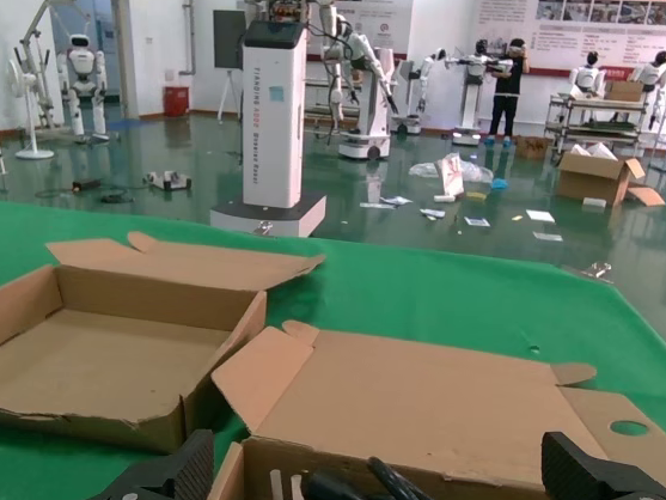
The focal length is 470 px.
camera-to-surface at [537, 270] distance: 0.72m
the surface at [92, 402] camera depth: 0.39m
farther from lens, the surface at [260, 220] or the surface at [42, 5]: the surface at [42, 5]
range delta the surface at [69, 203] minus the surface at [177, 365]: 2.98m
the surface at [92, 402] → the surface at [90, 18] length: 6.54m
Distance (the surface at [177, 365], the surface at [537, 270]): 0.54m
